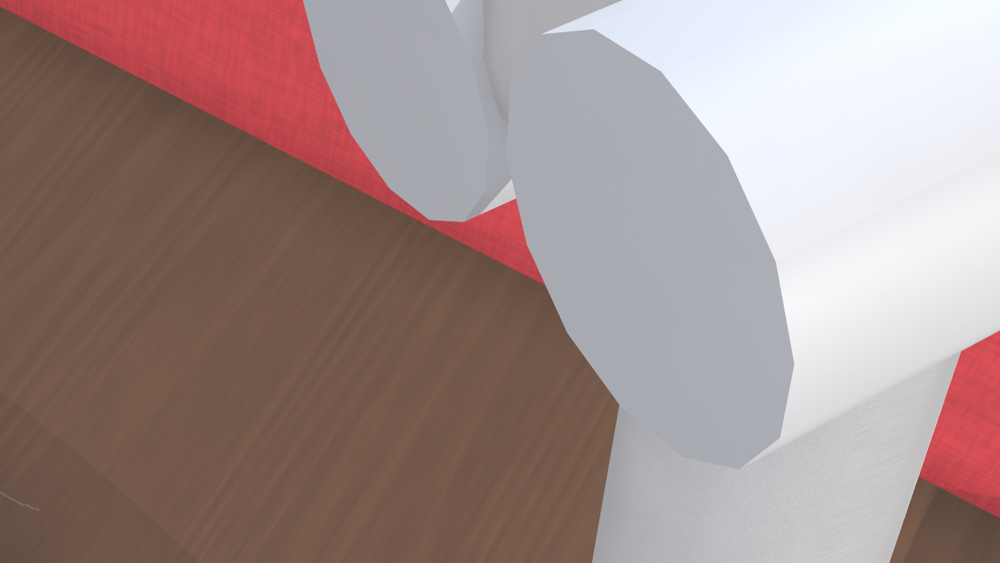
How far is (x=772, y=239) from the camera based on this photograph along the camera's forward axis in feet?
1.473

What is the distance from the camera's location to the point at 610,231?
500mm

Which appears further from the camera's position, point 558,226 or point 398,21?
point 398,21

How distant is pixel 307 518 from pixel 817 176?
577mm

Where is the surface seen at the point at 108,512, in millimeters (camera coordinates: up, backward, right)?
(-97, -988, -164)

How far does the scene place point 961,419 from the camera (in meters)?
1.016

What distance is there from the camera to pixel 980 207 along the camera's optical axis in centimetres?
47.3

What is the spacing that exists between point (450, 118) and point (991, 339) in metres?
0.391

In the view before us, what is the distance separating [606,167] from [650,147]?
0.067 ft

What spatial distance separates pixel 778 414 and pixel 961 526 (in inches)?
23.81

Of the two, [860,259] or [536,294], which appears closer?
[860,259]

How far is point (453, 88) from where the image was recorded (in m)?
0.640

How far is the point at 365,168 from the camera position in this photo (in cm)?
108.4

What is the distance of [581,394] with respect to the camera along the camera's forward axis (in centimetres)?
105.7

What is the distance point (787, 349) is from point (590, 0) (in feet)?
0.462

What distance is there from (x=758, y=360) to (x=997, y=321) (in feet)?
0.201

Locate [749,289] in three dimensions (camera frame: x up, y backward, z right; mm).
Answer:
(-2, -461, 49)

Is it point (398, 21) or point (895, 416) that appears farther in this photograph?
point (398, 21)

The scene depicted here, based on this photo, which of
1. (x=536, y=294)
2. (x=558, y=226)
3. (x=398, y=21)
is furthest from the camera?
(x=536, y=294)

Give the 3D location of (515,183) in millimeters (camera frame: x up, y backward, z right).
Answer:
(22, -530, 3)

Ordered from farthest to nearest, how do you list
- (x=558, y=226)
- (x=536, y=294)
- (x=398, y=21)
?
1. (x=536, y=294)
2. (x=398, y=21)
3. (x=558, y=226)

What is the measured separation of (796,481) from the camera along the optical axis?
21.30 inches

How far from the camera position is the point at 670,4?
478 millimetres
